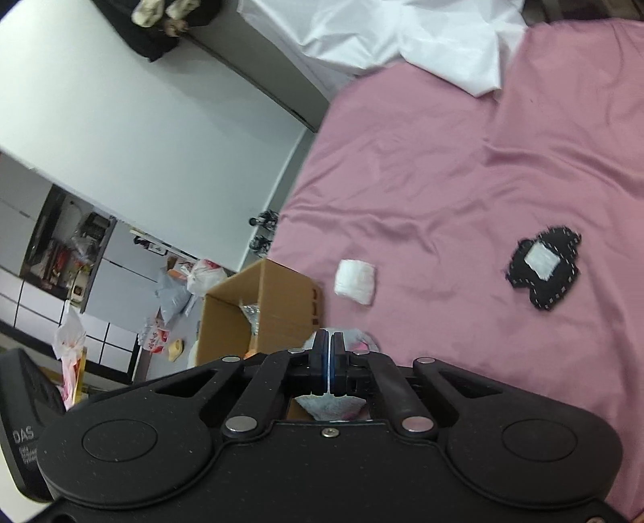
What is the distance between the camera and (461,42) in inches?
14.09

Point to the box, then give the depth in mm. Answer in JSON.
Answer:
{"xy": [282, 298], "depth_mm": 330}

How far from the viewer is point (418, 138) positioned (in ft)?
1.18

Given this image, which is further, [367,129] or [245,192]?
[245,192]

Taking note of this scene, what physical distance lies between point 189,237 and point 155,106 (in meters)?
0.65

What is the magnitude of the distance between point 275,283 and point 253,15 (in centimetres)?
66.8

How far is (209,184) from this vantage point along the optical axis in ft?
4.30

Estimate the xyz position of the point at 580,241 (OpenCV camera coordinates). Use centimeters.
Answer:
(19.4, -1.8, 17.3)

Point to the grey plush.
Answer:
(356,339)

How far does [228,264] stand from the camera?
1431 mm

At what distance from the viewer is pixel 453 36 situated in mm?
377

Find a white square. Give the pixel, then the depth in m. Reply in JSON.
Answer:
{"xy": [543, 268], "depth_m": 0.180}

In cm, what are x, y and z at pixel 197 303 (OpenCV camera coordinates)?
(-87.5, 25.9, 184.4)

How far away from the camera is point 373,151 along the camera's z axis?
419mm

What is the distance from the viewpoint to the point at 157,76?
102.7cm

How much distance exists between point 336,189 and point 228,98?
1.22 meters

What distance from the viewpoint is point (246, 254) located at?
4.771 feet

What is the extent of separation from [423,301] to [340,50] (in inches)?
21.16

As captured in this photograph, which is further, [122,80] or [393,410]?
[122,80]

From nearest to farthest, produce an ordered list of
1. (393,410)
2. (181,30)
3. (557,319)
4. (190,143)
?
(393,410) → (557,319) → (181,30) → (190,143)
